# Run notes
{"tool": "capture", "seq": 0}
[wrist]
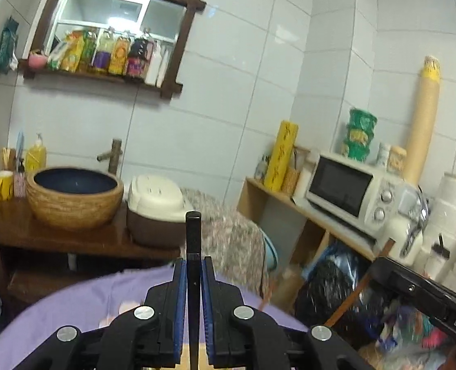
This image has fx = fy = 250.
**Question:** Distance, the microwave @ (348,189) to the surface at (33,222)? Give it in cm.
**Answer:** 121.2 centimetres

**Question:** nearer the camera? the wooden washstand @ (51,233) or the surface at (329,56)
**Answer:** the wooden washstand @ (51,233)

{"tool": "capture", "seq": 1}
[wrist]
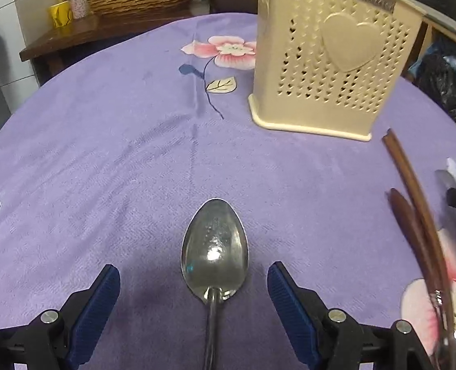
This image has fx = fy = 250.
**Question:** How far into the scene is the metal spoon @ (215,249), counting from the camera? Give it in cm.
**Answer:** 12.6 centimetres

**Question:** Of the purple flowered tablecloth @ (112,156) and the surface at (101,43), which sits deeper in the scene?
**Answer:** the surface at (101,43)

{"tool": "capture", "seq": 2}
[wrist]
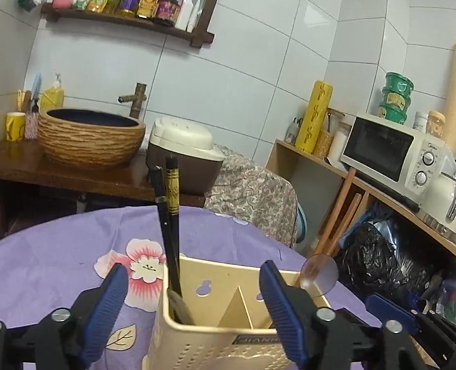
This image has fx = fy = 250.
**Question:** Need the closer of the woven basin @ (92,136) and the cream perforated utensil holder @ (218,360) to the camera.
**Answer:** the cream perforated utensil holder

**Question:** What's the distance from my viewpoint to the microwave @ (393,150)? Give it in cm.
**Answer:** 78.6 centimetres

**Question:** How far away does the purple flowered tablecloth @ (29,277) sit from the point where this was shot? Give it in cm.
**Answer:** 24.3 centimetres

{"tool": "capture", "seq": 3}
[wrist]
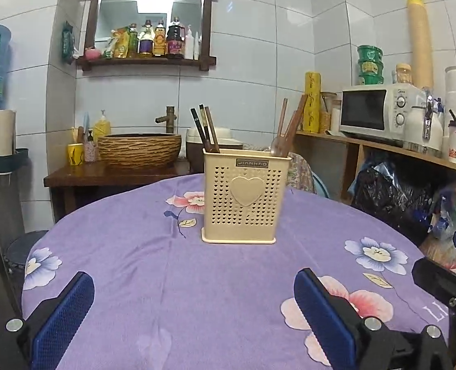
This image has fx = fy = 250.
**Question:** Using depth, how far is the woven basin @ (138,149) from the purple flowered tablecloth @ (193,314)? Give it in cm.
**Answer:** 79.0 centimetres

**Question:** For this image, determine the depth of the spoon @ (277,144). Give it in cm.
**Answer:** 44.3 centimetres

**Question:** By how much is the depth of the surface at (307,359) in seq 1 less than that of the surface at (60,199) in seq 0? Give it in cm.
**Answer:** 57.0 centimetres

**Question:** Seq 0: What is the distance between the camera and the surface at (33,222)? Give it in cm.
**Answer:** 67.1 centimetres

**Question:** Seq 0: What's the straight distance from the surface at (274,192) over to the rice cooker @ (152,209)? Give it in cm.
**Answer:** 68.9 centimetres

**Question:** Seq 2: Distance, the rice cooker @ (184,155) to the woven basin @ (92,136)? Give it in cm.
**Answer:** 26.5 centimetres

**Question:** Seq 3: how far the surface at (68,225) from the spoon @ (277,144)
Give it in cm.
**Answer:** 42.9 centimetres

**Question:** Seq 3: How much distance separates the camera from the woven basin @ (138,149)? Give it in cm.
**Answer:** 91.9 centimetres

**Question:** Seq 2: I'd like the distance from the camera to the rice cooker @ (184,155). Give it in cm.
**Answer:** 65.8 centimetres

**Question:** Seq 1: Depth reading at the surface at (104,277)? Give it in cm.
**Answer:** 9.0 centimetres

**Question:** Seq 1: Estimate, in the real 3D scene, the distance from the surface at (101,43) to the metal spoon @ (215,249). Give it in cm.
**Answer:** 80.6 centimetres

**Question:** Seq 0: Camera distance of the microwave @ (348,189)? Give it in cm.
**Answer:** 95.5 centimetres

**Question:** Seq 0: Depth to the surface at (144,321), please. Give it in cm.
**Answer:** 6.3 centimetres

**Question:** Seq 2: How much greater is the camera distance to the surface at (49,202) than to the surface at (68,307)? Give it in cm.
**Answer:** 60.8 centimetres

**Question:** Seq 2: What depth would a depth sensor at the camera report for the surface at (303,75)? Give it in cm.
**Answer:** 124.1 centimetres

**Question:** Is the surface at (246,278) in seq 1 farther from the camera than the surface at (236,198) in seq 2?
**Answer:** no

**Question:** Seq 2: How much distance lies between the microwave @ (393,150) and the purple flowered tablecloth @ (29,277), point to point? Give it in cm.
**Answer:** 108.0 centimetres

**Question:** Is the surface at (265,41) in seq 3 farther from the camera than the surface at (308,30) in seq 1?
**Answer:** yes

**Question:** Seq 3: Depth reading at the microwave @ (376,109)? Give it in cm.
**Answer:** 94.8 centimetres

